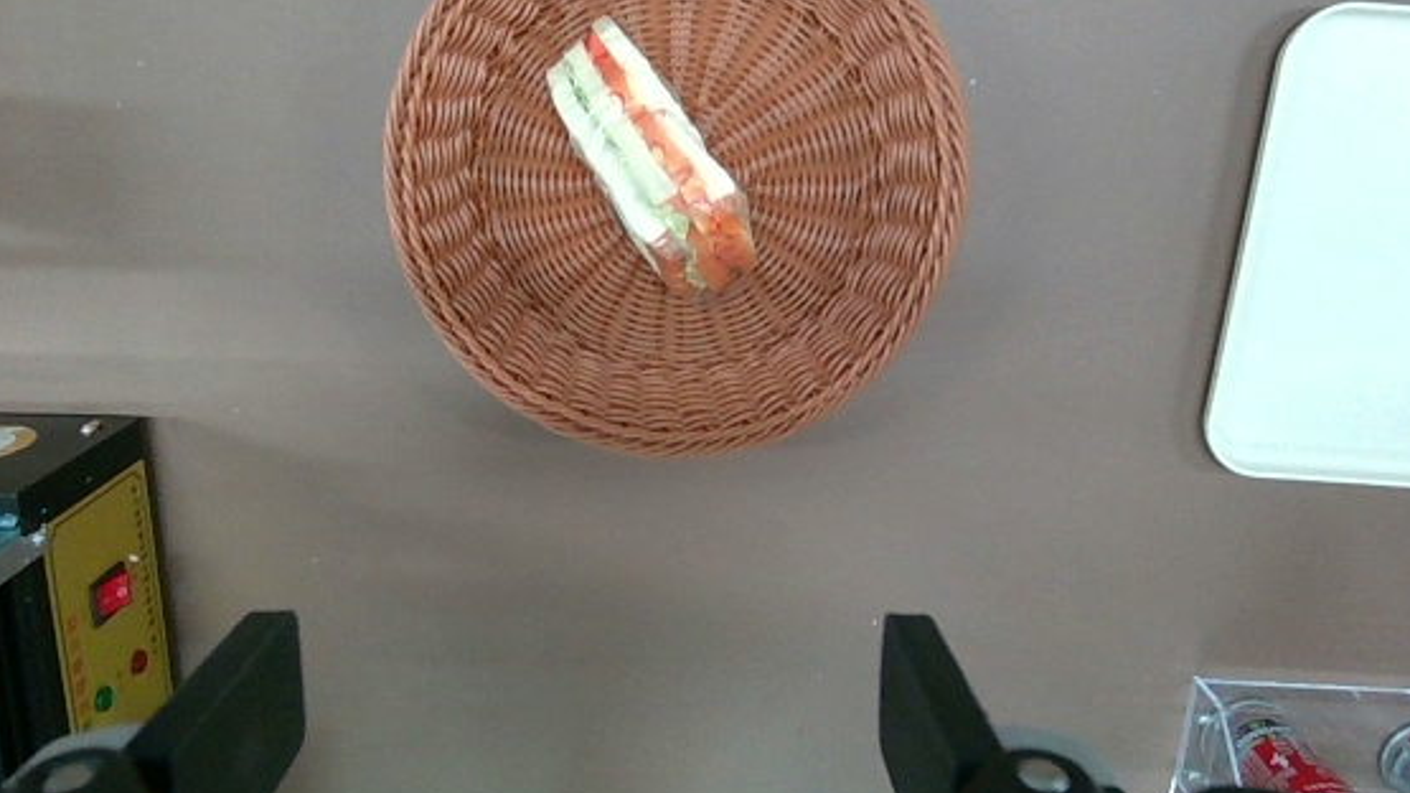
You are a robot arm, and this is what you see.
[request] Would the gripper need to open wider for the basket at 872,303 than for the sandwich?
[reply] yes
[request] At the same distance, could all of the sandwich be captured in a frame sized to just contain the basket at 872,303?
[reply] yes
